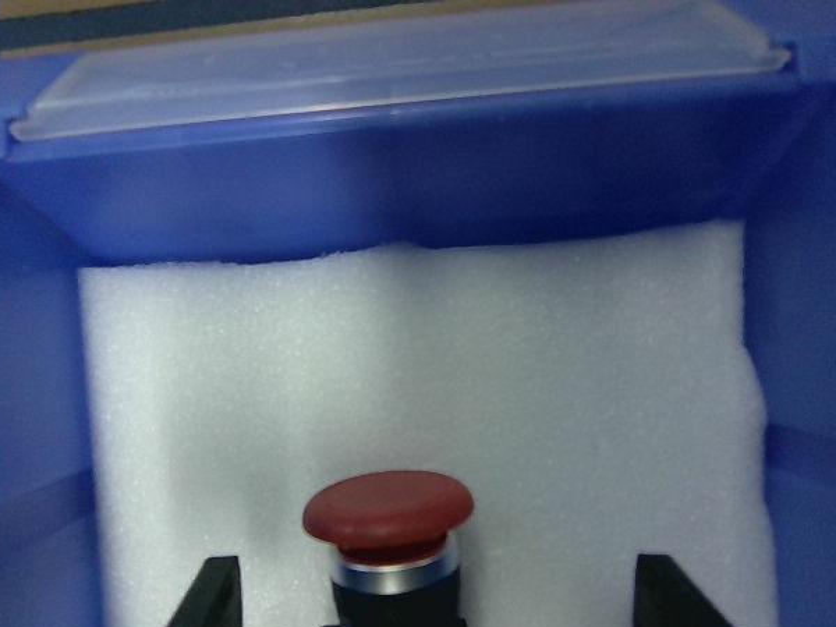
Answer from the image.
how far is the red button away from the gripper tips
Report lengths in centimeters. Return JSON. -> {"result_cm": 3.6}
